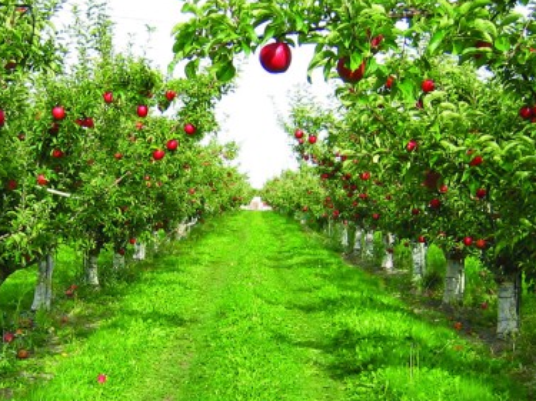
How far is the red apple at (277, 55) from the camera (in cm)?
275.0
